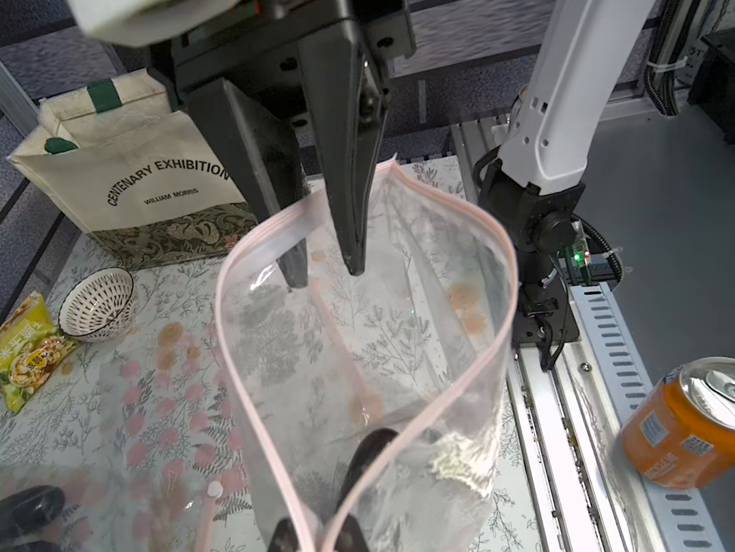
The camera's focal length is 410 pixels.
Looking at the surface at [662, 443] and the surface at [91, 70], the camera sits closer to the surface at [662, 443].
distance from the surface at [91, 70] to the surface at [331, 121] is roughly 714 millimeters
The distance from the surface at [158, 213] to the surface at [473, 10] is 522 millimeters.
